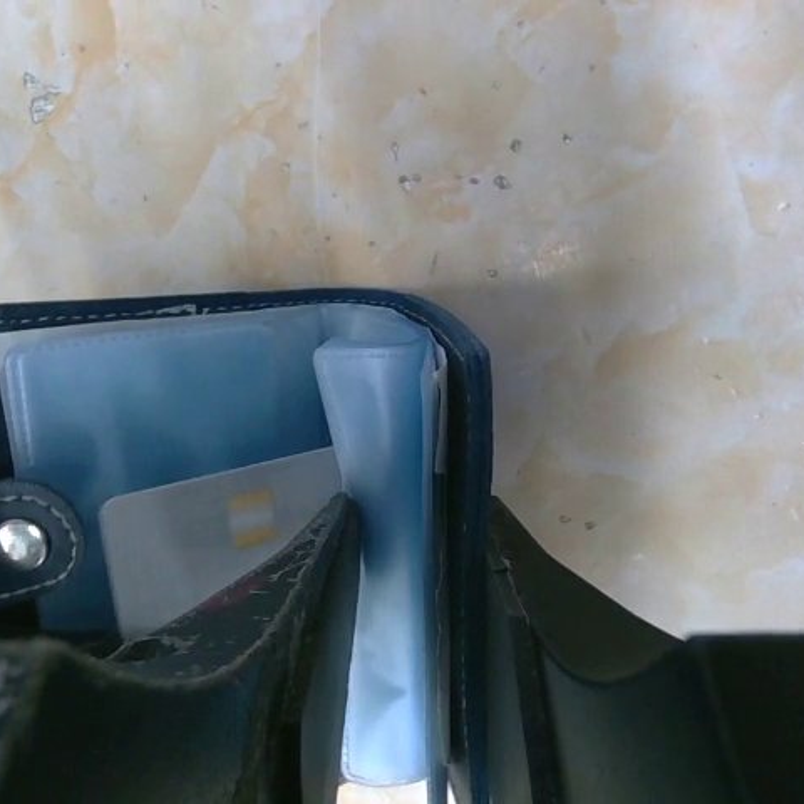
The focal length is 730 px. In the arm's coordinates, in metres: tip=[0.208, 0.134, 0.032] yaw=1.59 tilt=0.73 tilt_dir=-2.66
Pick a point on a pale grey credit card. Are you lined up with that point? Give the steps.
Pale grey credit card: at (193, 531)
Going straight down, the gripper lands at: (418, 506)
Gap right in the image ~ -0.036 m
Gap up in the image ~ -0.001 m
Image right, in the arm's axes = (cos(yaw), sin(yaw)) = (cos(1.59), sin(1.59)) = (-0.019, 1.000)
Image up, in the arm's axes = (-sin(yaw), cos(yaw)) = (-1.000, -0.019)
Move = gap right * image right + gap up * image up = -0.036 * (-0.019, 1.000) + (-0.001) * (-1.000, -0.019) = (0.002, -0.036) m
New position = tip + move = (0.208, 0.134) + (0.002, -0.036) = (0.210, 0.098) m
Length of the move = sqrt(0.002**2 + (-0.036)**2) = 0.036 m
Lined up (within 0.02 m)? 0.036 >= 0.02, so no
